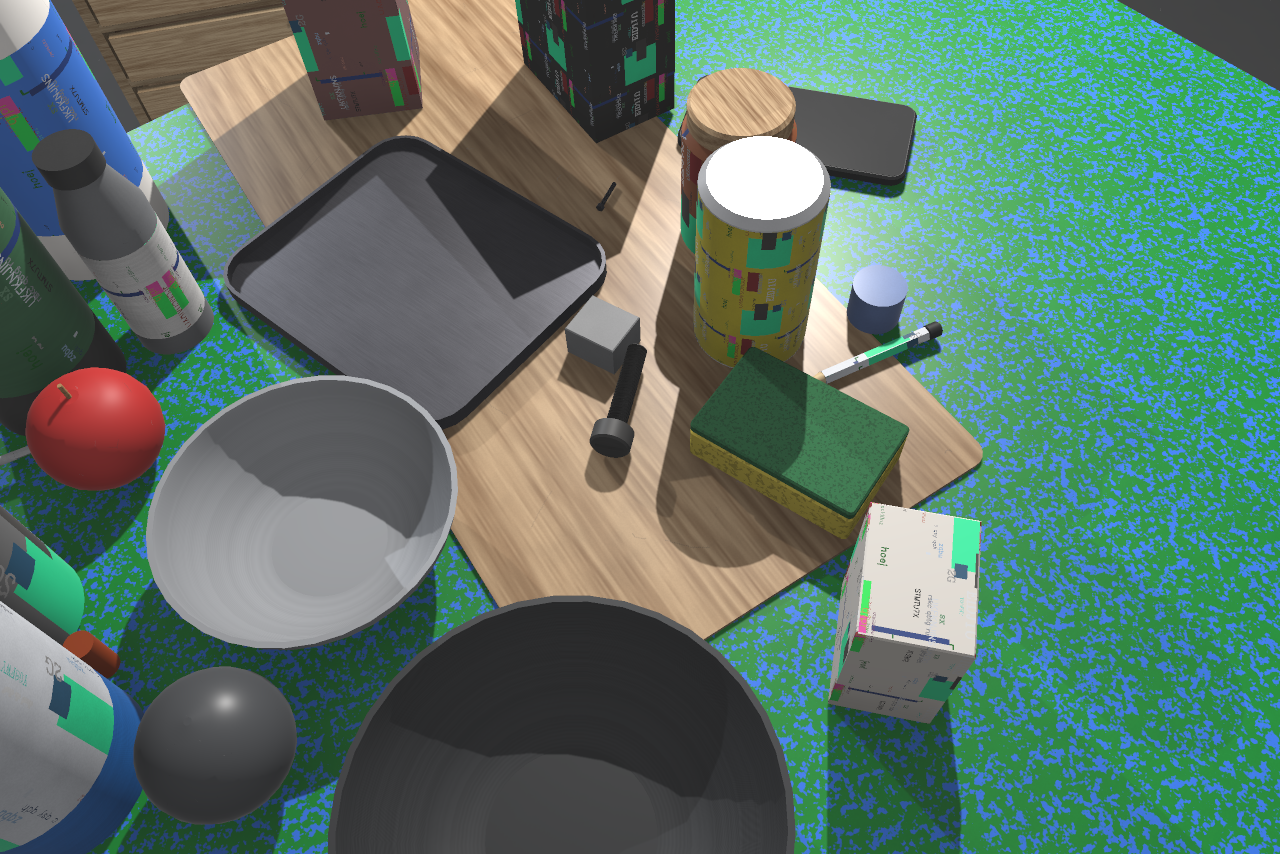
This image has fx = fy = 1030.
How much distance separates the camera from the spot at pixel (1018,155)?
688 mm
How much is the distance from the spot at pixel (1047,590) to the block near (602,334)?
272 mm
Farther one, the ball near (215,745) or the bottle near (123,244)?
the bottle
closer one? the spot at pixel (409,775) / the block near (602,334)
the spot at pixel (409,775)
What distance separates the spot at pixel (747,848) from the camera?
431 mm
